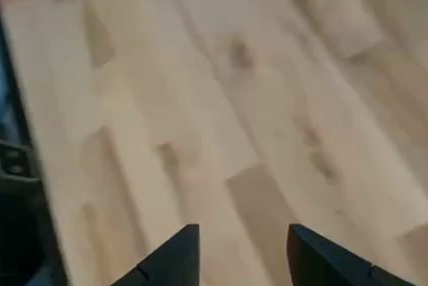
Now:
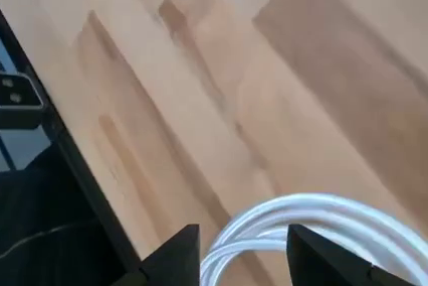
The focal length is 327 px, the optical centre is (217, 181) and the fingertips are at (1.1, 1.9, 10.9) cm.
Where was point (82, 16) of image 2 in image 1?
[95, 127]
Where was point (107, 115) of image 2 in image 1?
[91, 205]
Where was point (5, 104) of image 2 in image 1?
[7, 173]
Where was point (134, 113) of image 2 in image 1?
[116, 212]
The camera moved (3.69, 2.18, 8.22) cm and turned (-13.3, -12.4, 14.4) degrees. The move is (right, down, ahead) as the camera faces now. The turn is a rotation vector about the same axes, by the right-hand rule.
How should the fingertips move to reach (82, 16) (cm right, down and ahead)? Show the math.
Same point in image 1: (95, 127)
Lens distortion: small
Without the rotation = (95, 127) rotated by (13.3, 12.4, -14.4) degrees = (147, 75)
Shift in x = 147 − 82 = 65 px
Pixels from centre = 147 − 217 = -70 px
Depth = (focal length × move right − pixels from centre × move ahead) / shift = (327 × 3.69 − (-70) × 8.22) / 65 = (1206.63 − (-575.4)) / 65 = 1782.03 / 65 = 27.4 cm
Right of the camera = (x − centre x) × depth / focal length = (82 − 217) × 27.4 / 327 = -11.3 cm
Down from the camera = (y − centre y) × depth / focal length = (16 − 181) × 27.4 / 327 = -13.8 cm
From the fingertips = (right, down, depth) − fingertips = (-11.3, -13.8, 27.4) − (1.1, 1.9, 10.9) = (-12.4, -15.7, 16.5) cm
Between the fingers? no
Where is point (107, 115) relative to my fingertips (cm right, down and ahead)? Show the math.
Same point in image 1: (91, 205)
Lens distortion: small
Without the rotation = (91, 205) rotated by (13.3, 12.4, -14.4) degrees = (167, 150)
Shift in x = 167 − 107 = 60 px
Pixels from centre = 167 − 217 = -50 px
Depth = (focal length × move right − pixels from centre × move ahead) / shift = (327 × 3.69 − (-50) × 8.22) / 60 = (1206.63 − (-411)) / 60 = 1617.63 / 60 = 27.0 cm
Right of the camera = (x − centre x) × depth / focal length = (107 − 217) × 27.0 / 327 = -9.1 cm
Down from the camera = (y − centre y) × depth / focal length = (115 − 181) × 27.0 / 327 = -5.4 cm
From the fingertips = (right, down, depth) − fingertips = (-9.1, -5.4, 27.0) − (1.1, 1.9, 10.9) = (-10.2, -7.3, 16.1) cm
Between the fingers? no
